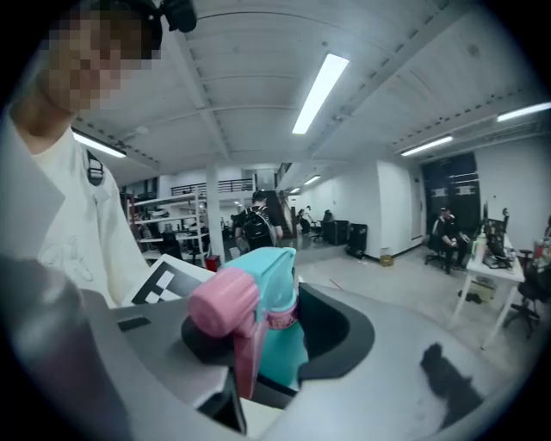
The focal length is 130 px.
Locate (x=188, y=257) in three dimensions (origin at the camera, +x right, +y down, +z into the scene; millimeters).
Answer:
(-1940, 772, 2439)

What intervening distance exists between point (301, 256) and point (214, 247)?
240.1cm

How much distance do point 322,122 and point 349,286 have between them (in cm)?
322.7

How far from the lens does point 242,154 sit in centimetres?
321.3

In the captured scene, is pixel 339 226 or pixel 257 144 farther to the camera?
pixel 339 226

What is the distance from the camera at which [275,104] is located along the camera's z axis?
162.4cm

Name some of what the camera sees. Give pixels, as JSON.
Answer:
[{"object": "pink nozzle", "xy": [223, 304]}]

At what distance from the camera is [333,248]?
3.921 metres

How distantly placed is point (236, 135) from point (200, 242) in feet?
7.724

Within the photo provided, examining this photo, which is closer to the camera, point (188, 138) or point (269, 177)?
point (188, 138)

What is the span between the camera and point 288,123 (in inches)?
85.72

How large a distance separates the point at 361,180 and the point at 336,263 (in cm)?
255.0

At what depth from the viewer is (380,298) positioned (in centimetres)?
160.8

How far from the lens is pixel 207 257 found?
2557 millimetres

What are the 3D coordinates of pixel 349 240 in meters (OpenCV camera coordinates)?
(2.378, 0.636, 3.943)

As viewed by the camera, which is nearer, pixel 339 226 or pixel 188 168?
pixel 188 168

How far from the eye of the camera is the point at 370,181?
3.072m

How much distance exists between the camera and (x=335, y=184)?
15.238 ft
